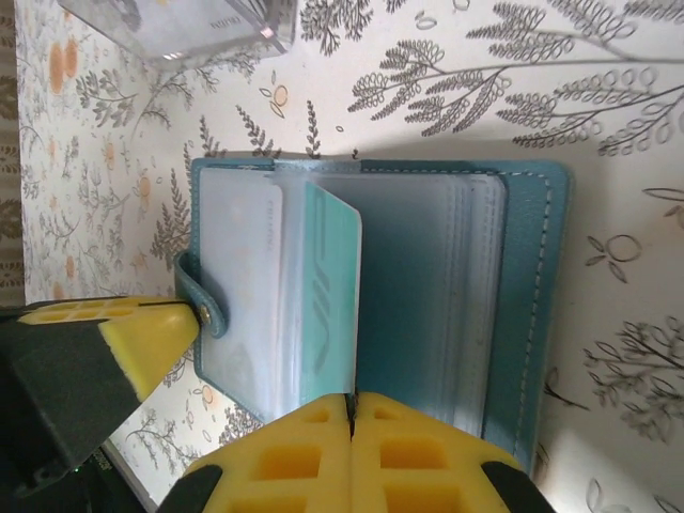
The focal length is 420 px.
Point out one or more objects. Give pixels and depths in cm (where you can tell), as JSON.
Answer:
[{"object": "holder", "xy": [524, 310], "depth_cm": 9.4}, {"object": "teal-green credit card", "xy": [332, 290]}]

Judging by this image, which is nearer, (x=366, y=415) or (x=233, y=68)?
(x=366, y=415)

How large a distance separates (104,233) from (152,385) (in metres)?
0.165

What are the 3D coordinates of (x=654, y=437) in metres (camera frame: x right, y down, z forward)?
(0.062, 0.037, 0.083)

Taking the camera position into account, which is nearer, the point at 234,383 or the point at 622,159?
the point at 622,159

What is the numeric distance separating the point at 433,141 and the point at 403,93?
1.8 centimetres

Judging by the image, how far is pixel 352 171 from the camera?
0.124 meters

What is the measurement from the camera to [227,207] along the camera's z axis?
0.544 ft

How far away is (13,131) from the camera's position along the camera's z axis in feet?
1.594

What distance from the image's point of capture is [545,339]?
0.304 ft

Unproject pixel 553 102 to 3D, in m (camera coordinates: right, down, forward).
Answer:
(0.046, -0.034, 0.092)

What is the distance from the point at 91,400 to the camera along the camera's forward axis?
153 millimetres

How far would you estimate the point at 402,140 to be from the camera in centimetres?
11.9

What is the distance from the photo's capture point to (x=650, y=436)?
0.084 metres

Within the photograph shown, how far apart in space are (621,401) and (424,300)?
47 mm

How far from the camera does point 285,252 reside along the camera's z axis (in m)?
0.143

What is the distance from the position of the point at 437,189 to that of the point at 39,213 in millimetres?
446

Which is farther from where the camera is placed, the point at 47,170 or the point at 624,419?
the point at 47,170
